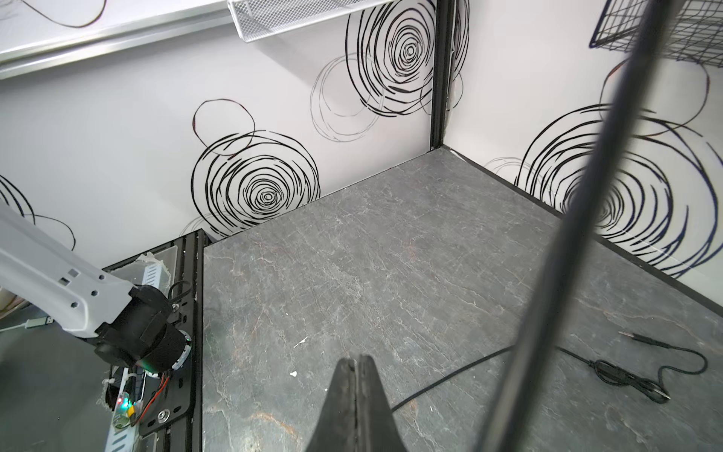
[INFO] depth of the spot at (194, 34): 459 millimetres.
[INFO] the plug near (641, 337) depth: 341 millimetres.
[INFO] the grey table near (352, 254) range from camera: 524 millimetres.
